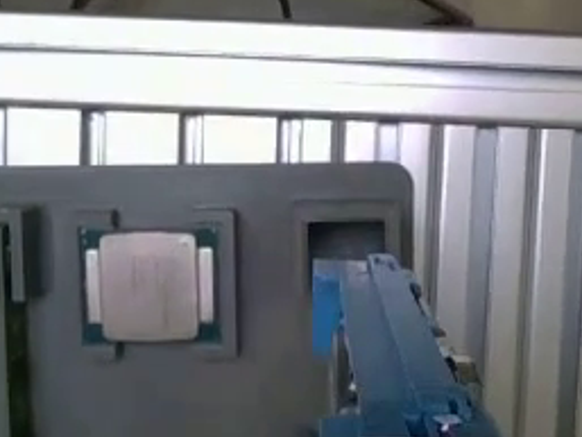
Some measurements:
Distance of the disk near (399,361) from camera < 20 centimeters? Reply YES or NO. YES.
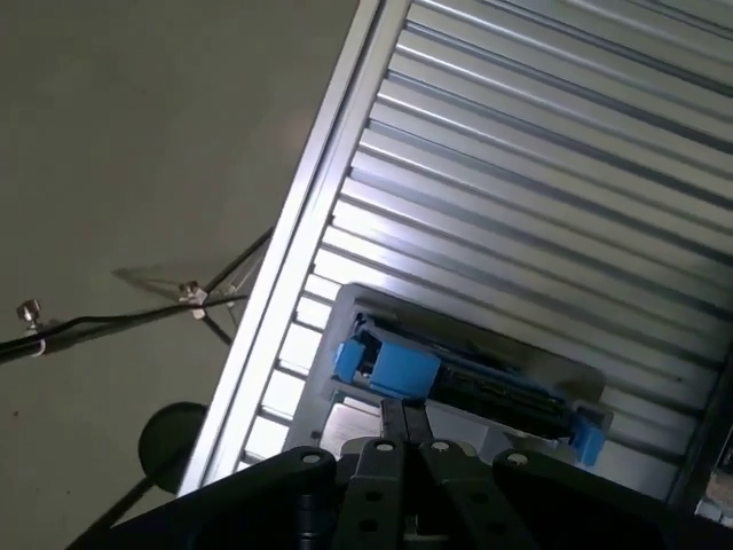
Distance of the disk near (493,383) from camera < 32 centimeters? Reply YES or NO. YES.
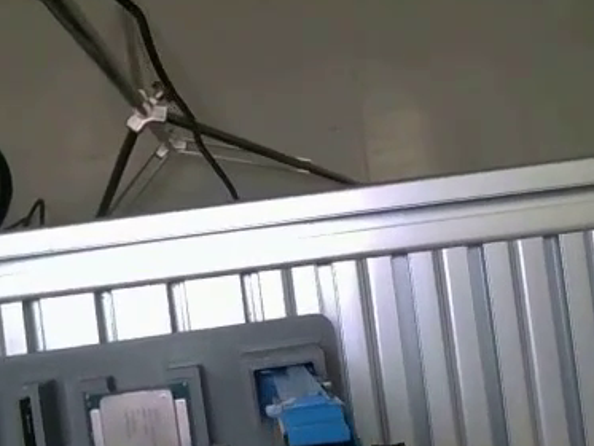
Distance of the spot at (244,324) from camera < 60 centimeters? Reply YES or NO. YES.
